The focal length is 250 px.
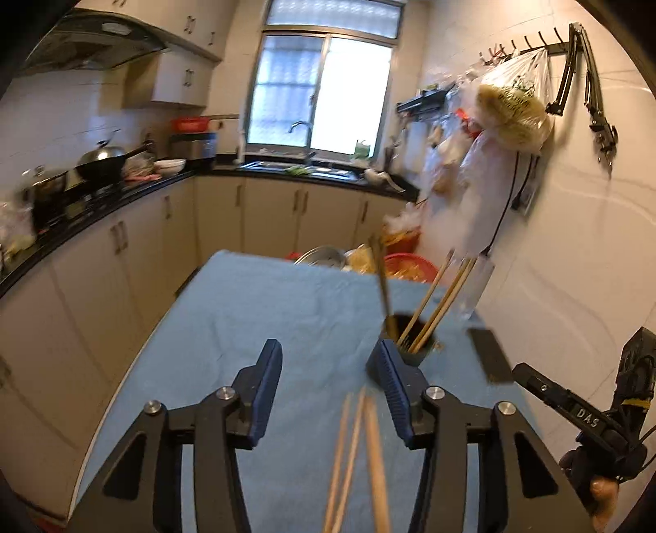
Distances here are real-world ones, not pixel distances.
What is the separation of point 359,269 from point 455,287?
617 millimetres

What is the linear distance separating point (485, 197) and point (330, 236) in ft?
3.458

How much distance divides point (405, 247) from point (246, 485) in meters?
1.338

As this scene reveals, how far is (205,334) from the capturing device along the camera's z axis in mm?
381

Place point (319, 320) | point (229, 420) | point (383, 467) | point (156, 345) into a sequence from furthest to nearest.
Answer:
point (319, 320), point (156, 345), point (383, 467), point (229, 420)

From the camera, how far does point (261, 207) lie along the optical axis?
1485 millimetres

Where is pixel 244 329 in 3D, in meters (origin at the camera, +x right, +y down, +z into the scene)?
(-0.144, 0.081, 0.411)

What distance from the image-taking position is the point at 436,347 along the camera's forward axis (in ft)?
1.483

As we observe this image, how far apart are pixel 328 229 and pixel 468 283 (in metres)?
1.145

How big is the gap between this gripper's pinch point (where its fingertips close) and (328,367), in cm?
26.5

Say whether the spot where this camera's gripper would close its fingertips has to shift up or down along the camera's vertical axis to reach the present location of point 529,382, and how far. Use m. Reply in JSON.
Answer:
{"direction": "down", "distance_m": 0.056}

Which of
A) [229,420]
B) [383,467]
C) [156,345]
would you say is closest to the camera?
[229,420]

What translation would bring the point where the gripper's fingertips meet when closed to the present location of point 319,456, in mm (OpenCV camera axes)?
(-10, 177, 120)

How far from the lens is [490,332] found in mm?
502

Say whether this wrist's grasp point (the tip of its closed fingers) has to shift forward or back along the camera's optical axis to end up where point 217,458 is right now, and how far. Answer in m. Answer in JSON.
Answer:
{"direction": "back", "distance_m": 0.081}

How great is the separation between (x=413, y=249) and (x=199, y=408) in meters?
1.438

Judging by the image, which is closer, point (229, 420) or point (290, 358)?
point (229, 420)

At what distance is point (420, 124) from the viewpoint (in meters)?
1.349

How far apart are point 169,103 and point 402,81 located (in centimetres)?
174.7

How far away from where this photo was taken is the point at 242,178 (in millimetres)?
1381

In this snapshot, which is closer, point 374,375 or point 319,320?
point 374,375

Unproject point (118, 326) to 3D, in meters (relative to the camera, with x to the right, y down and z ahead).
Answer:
(-0.962, 0.207, 0.843)

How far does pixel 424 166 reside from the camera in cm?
132.2

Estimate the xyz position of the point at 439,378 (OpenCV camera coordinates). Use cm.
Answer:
(19.5, 16.9, 38.6)

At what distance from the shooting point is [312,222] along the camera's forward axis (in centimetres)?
153.4

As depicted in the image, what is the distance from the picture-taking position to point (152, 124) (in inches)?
48.75

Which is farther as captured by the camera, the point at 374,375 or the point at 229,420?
the point at 374,375
